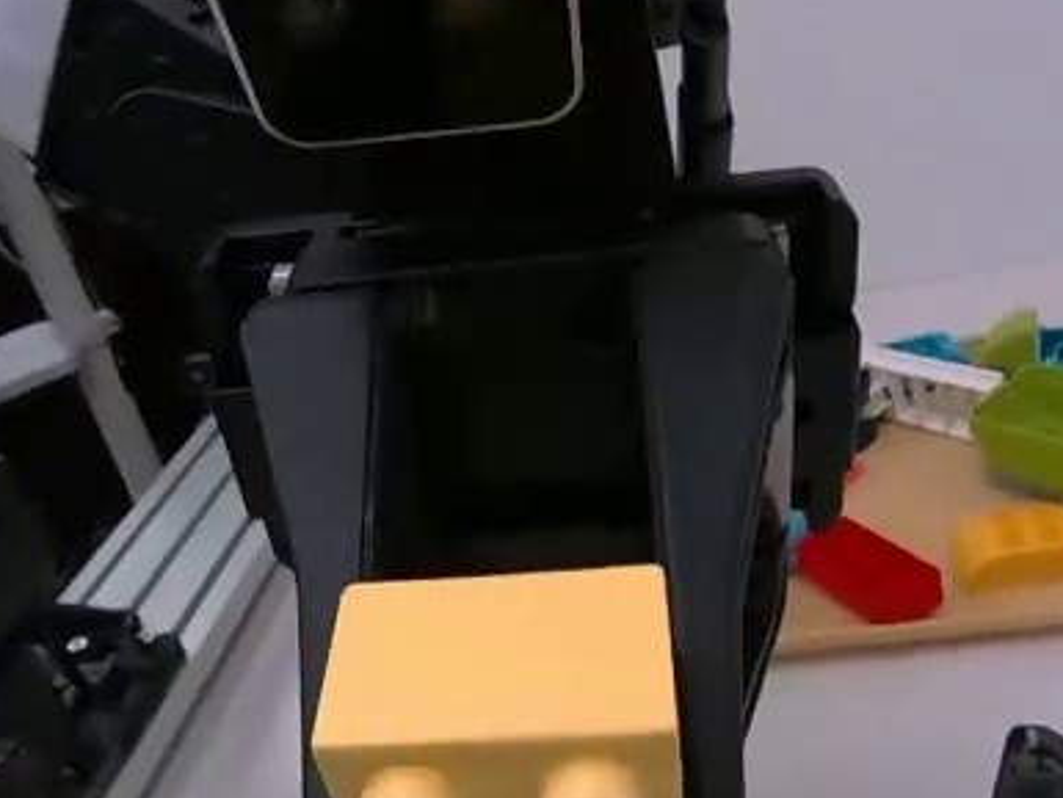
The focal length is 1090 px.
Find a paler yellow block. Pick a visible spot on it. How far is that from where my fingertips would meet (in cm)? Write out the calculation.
Where the fingertips would meet: at (527, 793), depth ~ 9.5 cm
Paler yellow block: at (495, 727), depth ~ 9.3 cm
Forward = object depth - fingertip depth = 9.3 - 9.5 = -0.2 cm
Right of the fingertips ~ -0.3 cm
Down from the fingertips ~ -0.6 cm
Distance = sqrt(forward**2 + right**2 + down**2) = sqrt((-0.2)**2 + (-0.3)**2 + (-0.6)**2) = 0.7 cm
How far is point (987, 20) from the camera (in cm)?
70.8
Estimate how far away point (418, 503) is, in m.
0.163
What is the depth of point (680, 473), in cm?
12.6
